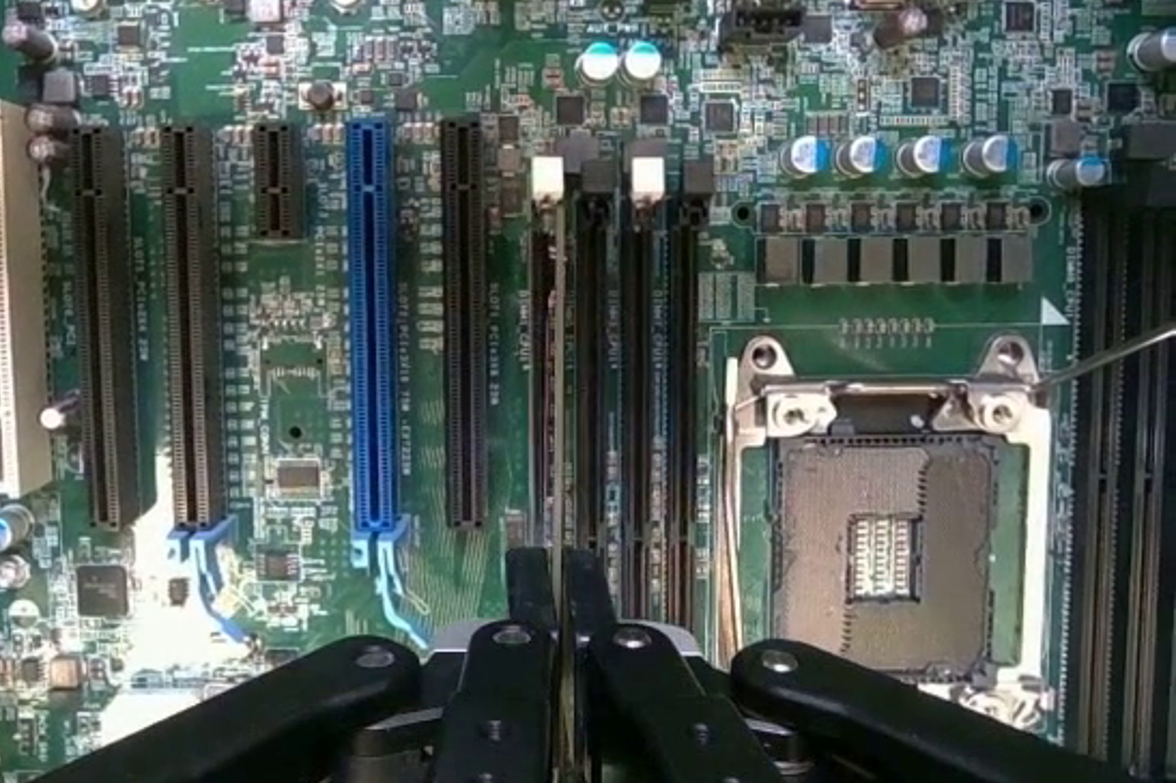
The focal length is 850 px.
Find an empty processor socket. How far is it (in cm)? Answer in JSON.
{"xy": [882, 547], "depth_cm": 19.3}
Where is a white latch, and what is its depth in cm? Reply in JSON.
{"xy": [547, 177], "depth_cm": 17.3}
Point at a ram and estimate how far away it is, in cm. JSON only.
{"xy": [547, 375], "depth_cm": 19.2}
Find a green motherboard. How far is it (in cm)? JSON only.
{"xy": [297, 50], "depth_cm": 19.0}
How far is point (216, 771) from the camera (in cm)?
8.1
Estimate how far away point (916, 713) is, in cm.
9.1
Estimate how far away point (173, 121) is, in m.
0.191
